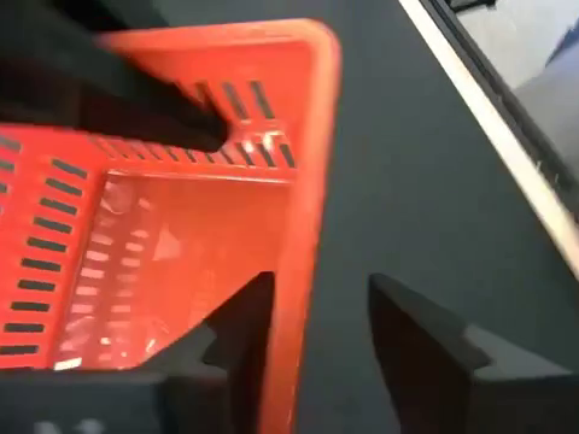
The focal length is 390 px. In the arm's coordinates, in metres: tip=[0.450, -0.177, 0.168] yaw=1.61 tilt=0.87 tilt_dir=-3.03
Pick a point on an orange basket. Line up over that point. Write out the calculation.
Orange basket: at (82, 236)
Spot straight below the gripper: (324, 288)
Error right in the image ≈ -0.102 m
Error up in the image ≈ 0.038 m
Image right, in the arm's axes = (cos(yaw), sin(yaw)) = (cos(1.61), sin(1.61)) = (-0.039, 0.999)
Image up, in the arm's axes = (-sin(yaw), cos(yaw)) = (-0.999, -0.039)
Move = error right · image right + error up · image up = -0.102 · (-0.039, 0.999) + 0.038 · (-0.999, -0.039) = (-0.034, -0.103) m
Target = tip + move = (0.450, -0.177) + (-0.034, -0.103) = (0.416, -0.280) m
Distance to move = √((-0.034)² + (-0.103)²) = 0.108 m
Lined up already (within 0.02 m)? 0.108 ≥ 0.02, so no
